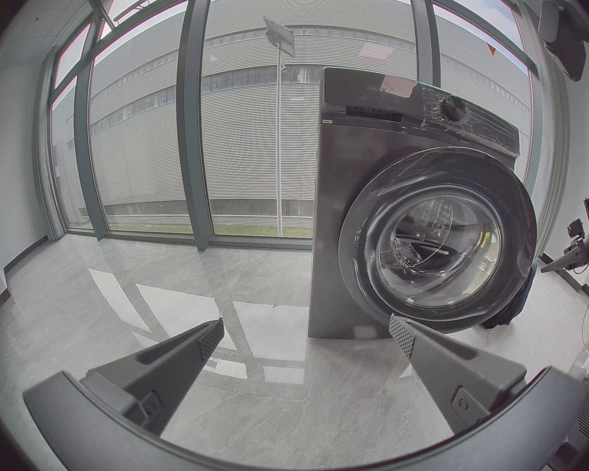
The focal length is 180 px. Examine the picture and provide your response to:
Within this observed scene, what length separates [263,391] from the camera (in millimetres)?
454

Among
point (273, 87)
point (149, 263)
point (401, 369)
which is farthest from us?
point (149, 263)

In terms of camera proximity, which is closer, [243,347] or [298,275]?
[243,347]

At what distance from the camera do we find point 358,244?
1.282 ft

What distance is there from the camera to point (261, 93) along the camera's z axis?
863 millimetres

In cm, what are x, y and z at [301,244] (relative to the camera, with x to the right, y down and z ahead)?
(4.9, 6.2, 122.3)

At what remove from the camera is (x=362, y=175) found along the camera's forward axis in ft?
1.143

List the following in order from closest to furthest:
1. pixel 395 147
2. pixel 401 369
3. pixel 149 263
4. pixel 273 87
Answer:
1. pixel 395 147
2. pixel 401 369
3. pixel 273 87
4. pixel 149 263

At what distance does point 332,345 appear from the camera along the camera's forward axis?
1.994 feet

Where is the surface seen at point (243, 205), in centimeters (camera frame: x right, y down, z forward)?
(-35.9, -20.5, 120.6)

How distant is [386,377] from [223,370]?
1.853 feet

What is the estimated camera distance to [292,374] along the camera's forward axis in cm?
50.9

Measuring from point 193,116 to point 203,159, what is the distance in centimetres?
28.8

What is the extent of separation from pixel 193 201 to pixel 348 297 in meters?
1.077

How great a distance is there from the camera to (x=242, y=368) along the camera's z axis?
52.3cm

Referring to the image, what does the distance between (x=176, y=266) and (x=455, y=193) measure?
140.7 centimetres

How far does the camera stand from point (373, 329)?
57.0 cm

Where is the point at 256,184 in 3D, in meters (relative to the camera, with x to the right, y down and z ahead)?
(-0.249, -0.336, 1.127)

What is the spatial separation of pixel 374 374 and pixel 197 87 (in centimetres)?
171.9

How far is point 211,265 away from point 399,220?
3.514 feet

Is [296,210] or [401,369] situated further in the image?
[296,210]

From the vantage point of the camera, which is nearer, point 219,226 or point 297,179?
point 297,179

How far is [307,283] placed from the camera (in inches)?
36.53
